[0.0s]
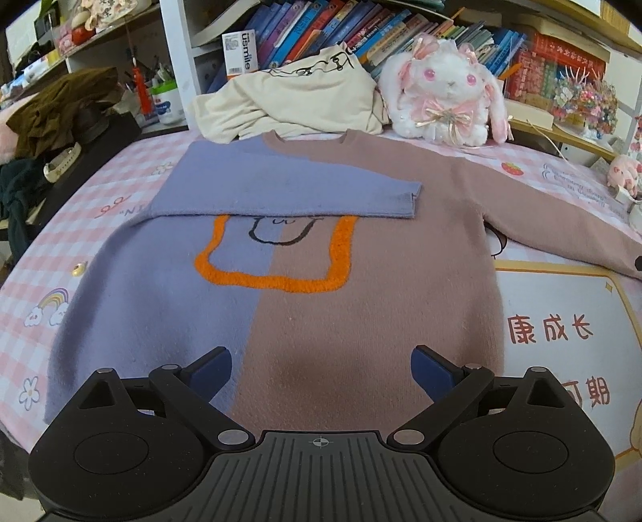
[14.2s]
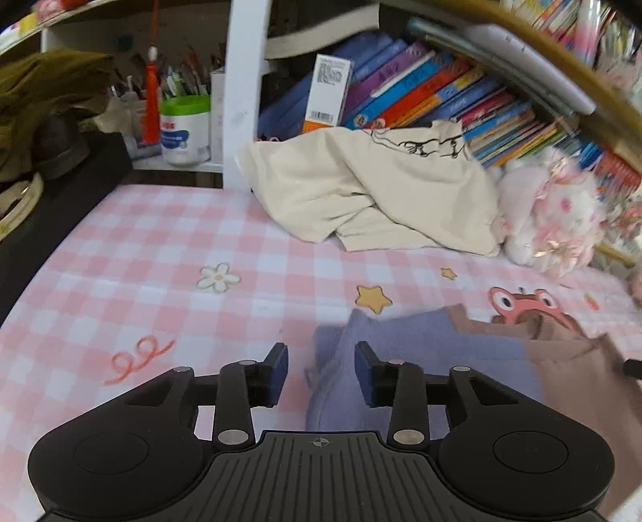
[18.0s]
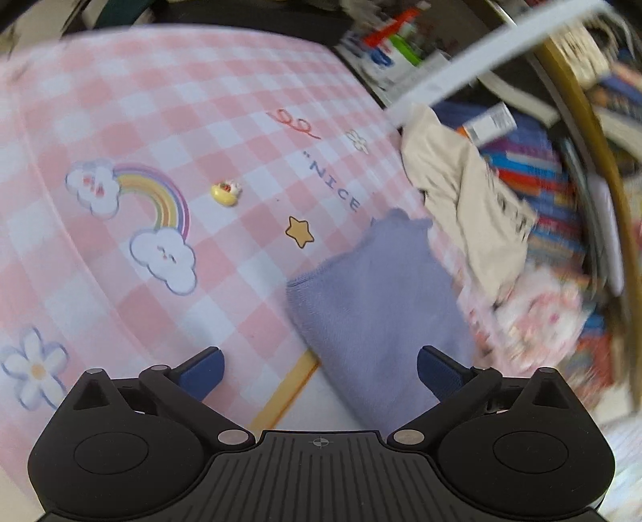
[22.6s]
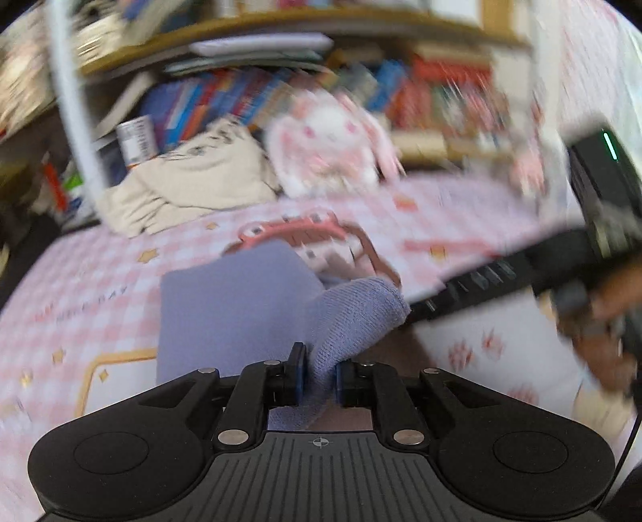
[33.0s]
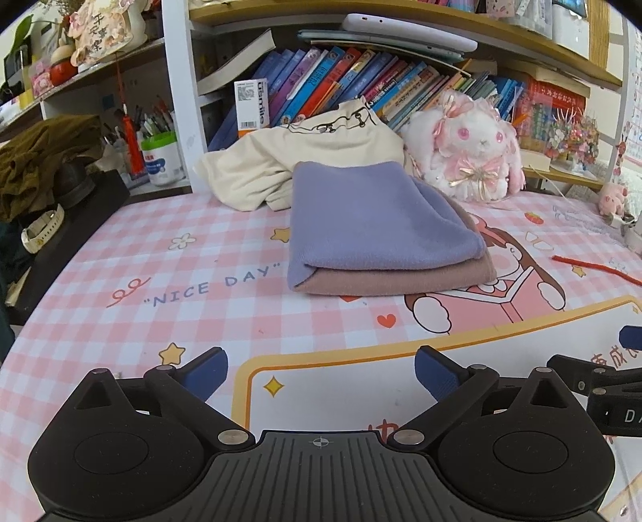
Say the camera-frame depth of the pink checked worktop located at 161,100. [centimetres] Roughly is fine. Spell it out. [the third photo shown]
seventeen centimetres

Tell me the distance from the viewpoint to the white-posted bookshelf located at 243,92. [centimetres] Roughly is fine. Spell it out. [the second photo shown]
twenty-nine centimetres

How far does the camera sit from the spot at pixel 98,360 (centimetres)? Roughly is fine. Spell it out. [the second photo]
seventeen centimetres

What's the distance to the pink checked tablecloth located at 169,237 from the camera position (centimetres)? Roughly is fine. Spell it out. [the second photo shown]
twenty-nine centimetres

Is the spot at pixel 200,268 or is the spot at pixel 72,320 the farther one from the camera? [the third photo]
the spot at pixel 200,268

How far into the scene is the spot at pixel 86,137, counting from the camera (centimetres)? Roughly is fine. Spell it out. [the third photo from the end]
thirteen centimetres

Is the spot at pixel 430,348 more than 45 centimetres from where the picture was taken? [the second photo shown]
no

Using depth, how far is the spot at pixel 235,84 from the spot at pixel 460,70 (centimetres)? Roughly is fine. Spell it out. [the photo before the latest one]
forty-eight centimetres

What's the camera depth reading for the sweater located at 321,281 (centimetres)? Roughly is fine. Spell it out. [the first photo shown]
twenty-three centimetres

